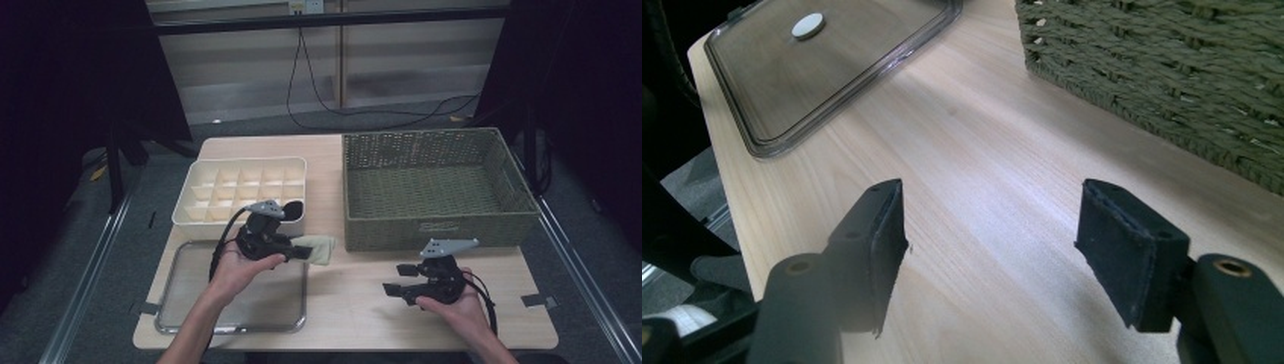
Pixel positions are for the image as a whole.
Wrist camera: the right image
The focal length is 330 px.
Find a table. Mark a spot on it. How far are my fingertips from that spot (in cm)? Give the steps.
Where the fingertips would meet: at (988, 200), depth ≈ 11.2 cm
Table: at (983, 152), depth ≈ 18.0 cm
Ahead = object depth - fingertip depth = 18.0 - 11.2 = 6.8 cm
Right of the fingertips ≈ 0.3 cm
Down from the fingertips ≈ -2.2 cm
Straight-line distance = sqrt(ahead^2 + right^2 + down^2) = sqrt(6.8^2 + 0.3^2 + (-2.2)^2) = 7.2 cm
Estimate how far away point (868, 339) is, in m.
0.144
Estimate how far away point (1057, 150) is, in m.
0.165
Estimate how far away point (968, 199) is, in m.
0.166
